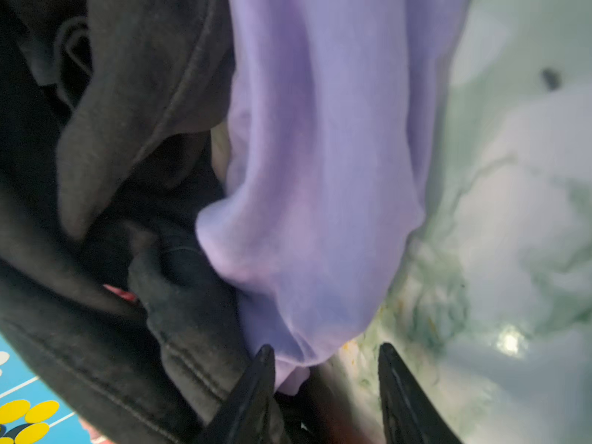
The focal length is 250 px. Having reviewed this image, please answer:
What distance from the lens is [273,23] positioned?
6.3 cm

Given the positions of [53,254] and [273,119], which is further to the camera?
[53,254]

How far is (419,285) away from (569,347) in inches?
1.53

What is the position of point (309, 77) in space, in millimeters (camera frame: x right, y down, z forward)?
(4, -37, 67)

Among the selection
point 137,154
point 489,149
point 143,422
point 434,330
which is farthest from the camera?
point 143,422

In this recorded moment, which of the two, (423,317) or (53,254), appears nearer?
(423,317)

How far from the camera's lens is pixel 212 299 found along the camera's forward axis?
0.107 metres

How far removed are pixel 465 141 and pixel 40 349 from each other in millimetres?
167

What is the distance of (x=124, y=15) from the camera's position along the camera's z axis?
3.20 inches

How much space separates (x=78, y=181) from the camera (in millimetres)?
102

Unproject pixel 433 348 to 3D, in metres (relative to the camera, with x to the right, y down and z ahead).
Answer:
(0.051, 0.044, 0.087)

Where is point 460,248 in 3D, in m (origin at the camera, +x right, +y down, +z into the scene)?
(0.049, 0.007, 0.069)

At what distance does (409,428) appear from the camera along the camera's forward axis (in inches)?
2.36

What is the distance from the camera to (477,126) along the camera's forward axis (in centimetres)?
5.7

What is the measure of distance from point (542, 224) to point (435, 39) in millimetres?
49

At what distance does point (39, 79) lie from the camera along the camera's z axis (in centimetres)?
12.2

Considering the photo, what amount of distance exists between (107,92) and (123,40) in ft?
0.054

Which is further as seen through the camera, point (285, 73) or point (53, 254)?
point (53, 254)

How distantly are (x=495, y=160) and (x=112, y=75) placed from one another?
0.383ft

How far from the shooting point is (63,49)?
12.2cm

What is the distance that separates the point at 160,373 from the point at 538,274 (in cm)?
15.7

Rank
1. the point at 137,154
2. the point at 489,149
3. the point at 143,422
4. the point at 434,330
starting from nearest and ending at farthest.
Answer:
the point at 489,149 → the point at 434,330 → the point at 137,154 → the point at 143,422

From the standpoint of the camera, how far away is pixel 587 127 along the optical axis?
0.140ft
